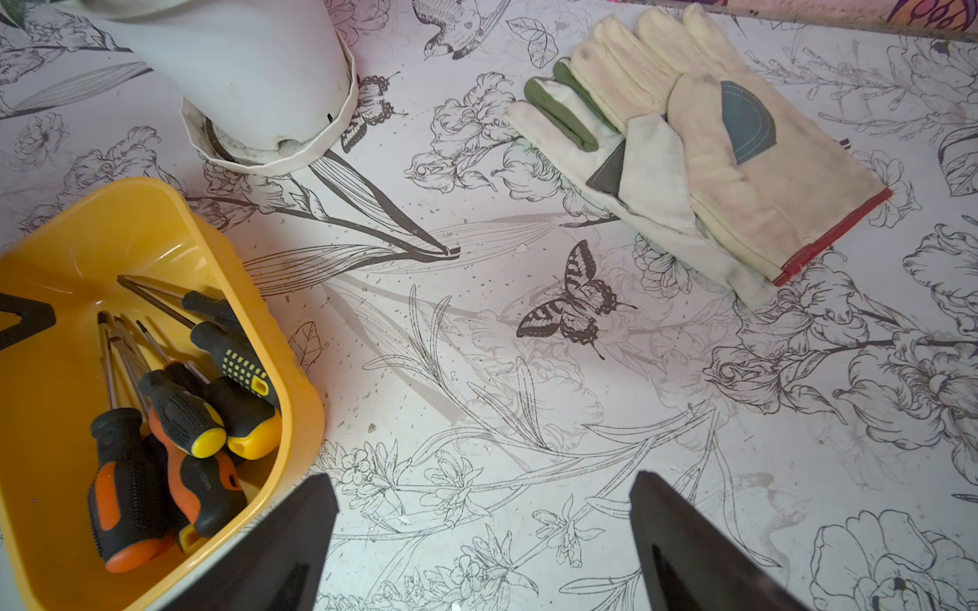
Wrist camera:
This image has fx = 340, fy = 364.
**Question:** With depth held fixed, what translation aligns the gripper with the glove at column 688, row 143?
**Answer:** Right 160mm; up 70mm.

**Question:** Is the glove at column 688, row 143 still farther away than 420mm along the line the tool tip is pointing?
**Answer:** No.

